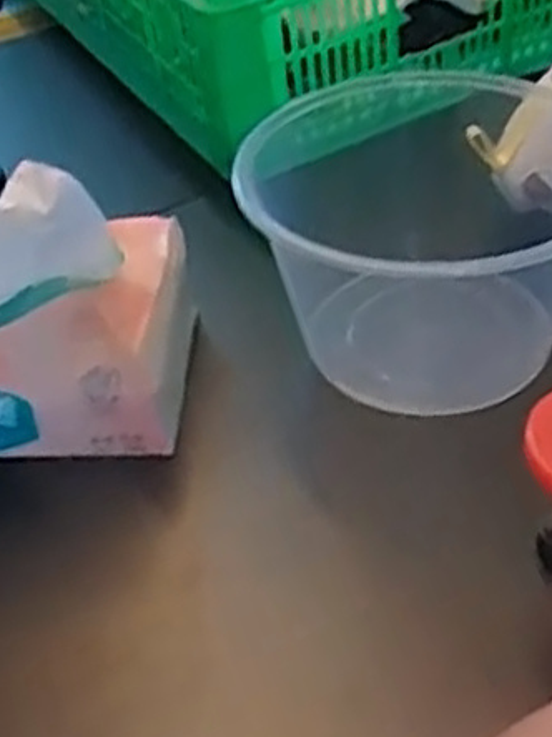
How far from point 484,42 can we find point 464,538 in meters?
0.277

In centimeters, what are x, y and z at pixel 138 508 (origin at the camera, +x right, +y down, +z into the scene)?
(-5.1, 5.2, 43.3)

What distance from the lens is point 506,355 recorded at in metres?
0.454

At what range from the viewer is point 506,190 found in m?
0.516

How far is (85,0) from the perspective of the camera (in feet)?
2.341

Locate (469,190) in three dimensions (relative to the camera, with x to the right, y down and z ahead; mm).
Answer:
(110, -101, 647)

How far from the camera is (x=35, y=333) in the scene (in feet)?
1.381

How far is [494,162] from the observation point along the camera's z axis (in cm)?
51.8

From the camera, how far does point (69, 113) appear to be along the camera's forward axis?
2.289ft

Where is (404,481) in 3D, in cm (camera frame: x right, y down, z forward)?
(6.0, 5.2, 53.2)

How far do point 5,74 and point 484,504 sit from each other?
1.437 ft

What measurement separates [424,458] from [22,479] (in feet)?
0.596

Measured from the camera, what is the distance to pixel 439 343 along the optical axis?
18.32 inches

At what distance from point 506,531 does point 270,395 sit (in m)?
0.126

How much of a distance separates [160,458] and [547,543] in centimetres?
15.0

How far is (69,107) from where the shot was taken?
701mm

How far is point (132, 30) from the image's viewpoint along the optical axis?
0.655 meters
